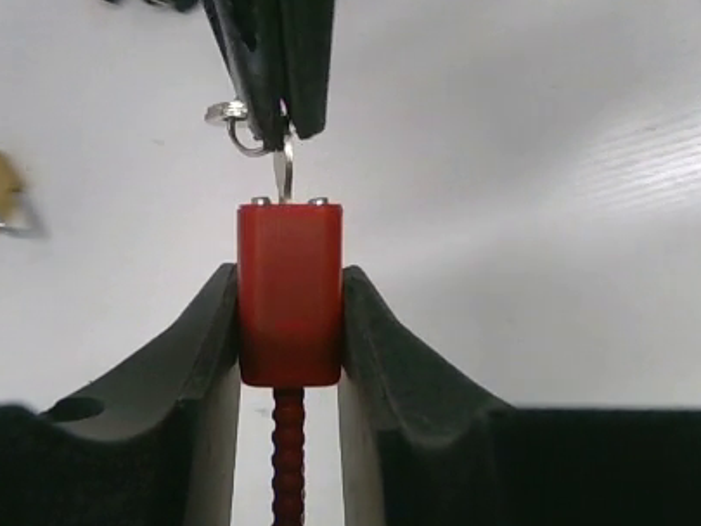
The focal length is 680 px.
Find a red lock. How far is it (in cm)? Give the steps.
Pixel: (289, 244)
Endpoints: (289, 205), (289, 386)
Size in the image = 386 - 205 = 181 px
Real size ~ 3.1 cm
Distance from the camera = focal length * real size / size in the image = 680 * 3.1 / 181 = 11.6 cm
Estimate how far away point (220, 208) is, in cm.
39.3
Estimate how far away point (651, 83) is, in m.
0.29
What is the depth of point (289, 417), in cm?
11.5
